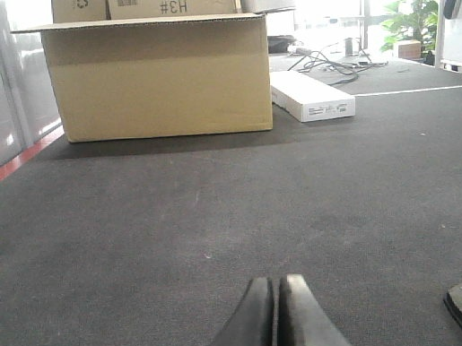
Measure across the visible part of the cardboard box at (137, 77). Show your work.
True size ~ 46.0 cm
Opposite edges: (52, 83), (268, 70)
Size in pixels = sqrt((268 - 52)**2 + (83 - 70)**2) = 216 px
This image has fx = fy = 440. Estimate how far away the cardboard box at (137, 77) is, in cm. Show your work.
Distance = focal length * true size / size in pixels = 440 * 46.0 / 216 = 93.7 cm
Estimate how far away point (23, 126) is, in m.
1.060
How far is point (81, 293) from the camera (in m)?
0.455
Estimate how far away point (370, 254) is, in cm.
48.8
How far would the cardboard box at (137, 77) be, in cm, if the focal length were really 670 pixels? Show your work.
Distance = focal length * true size / size in pixels = 670 * 46.0 / 216 = 142.7 cm
